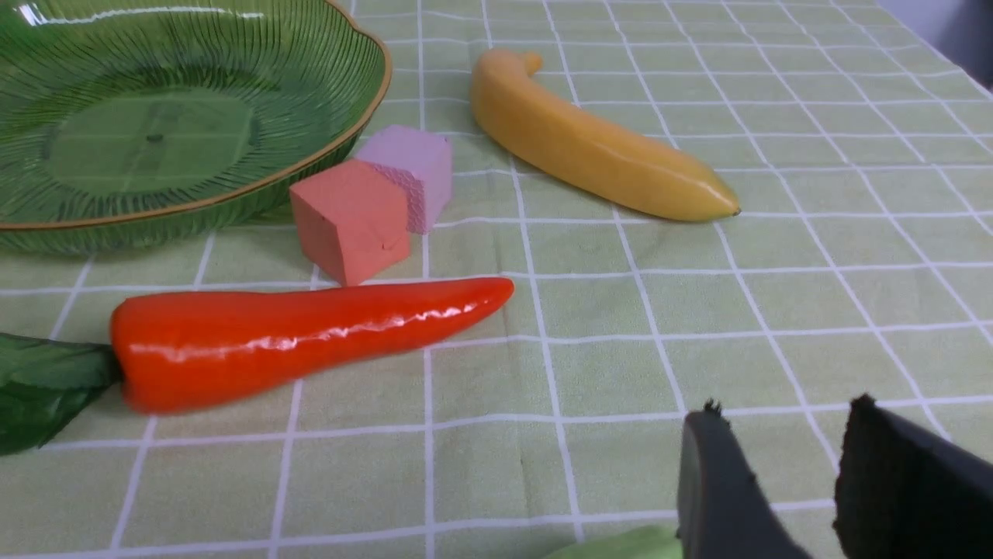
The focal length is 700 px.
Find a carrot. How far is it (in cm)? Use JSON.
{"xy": [212, 346], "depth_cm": 23.4}
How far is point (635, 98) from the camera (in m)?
0.420
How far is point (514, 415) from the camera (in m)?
0.255
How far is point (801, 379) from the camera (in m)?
0.271
